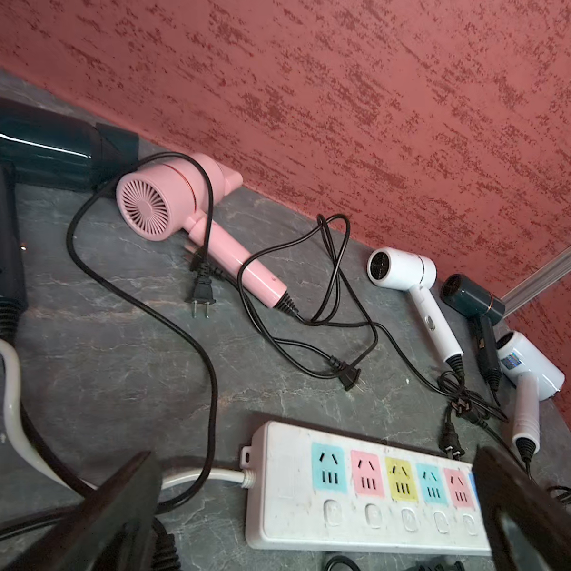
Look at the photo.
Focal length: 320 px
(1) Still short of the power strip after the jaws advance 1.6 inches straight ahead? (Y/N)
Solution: Y
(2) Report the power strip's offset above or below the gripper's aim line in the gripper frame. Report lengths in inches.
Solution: 7.0 inches down
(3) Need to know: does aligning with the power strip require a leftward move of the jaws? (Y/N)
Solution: N
